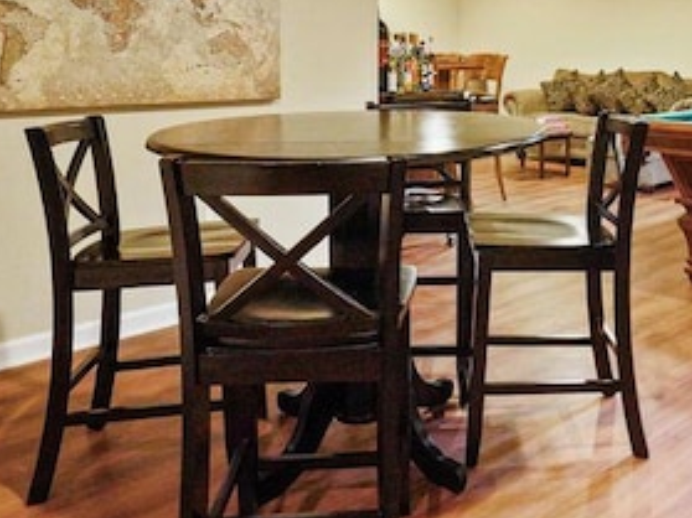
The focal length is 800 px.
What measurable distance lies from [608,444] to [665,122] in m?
1.78

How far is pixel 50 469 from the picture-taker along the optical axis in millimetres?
2197

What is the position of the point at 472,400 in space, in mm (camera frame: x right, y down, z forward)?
(337, 365, 2116)

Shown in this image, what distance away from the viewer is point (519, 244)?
204cm

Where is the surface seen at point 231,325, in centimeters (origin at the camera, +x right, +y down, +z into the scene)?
(-19, 11, 156)

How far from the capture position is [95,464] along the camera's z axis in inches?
93.8

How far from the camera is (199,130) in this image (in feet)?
7.28

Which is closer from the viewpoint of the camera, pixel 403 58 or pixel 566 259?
pixel 566 259

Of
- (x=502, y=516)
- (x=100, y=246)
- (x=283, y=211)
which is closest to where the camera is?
(x=502, y=516)

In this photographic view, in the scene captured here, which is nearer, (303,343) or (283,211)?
(303,343)

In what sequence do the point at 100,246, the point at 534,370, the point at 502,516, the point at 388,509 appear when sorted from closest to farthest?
1. the point at 388,509
2. the point at 502,516
3. the point at 100,246
4. the point at 534,370

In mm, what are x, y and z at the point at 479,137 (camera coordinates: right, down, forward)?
(327, -295, 1908)

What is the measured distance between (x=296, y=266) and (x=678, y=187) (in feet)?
8.69

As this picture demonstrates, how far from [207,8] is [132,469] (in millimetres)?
1827

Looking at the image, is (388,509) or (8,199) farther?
(8,199)

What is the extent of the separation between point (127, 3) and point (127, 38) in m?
0.13

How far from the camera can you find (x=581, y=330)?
3108mm

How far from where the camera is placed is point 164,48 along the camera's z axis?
325 cm

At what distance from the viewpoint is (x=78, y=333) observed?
130 inches

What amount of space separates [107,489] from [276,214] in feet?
5.50

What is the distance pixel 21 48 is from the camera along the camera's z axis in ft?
9.75

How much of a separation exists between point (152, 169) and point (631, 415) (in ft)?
6.88

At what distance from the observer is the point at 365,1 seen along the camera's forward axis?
3.77 meters
